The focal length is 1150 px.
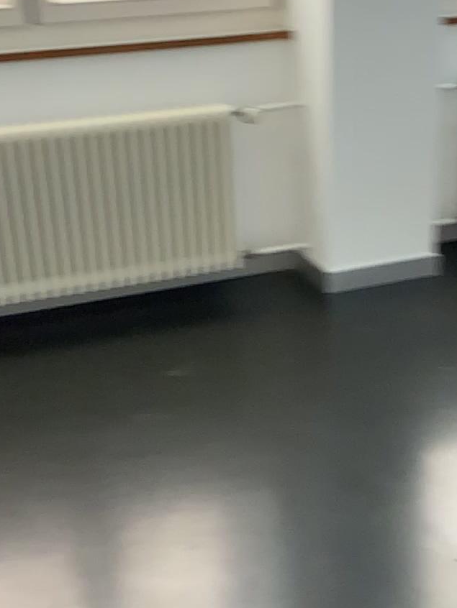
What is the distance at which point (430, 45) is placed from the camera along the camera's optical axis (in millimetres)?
4314

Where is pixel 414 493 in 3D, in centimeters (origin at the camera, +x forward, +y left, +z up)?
(293, -48, -49)

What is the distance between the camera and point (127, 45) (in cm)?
406

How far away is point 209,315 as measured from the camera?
412 cm

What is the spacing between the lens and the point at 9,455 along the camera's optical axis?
3220mm

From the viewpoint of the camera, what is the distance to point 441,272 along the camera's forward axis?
14.7 ft

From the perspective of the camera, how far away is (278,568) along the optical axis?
8.68 feet

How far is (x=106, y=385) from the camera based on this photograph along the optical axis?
3.61 metres

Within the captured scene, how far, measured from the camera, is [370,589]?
8.37 ft

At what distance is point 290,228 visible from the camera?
4.49 meters

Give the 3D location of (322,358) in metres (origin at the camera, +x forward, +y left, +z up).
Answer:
(3.74, -0.31, -0.18)
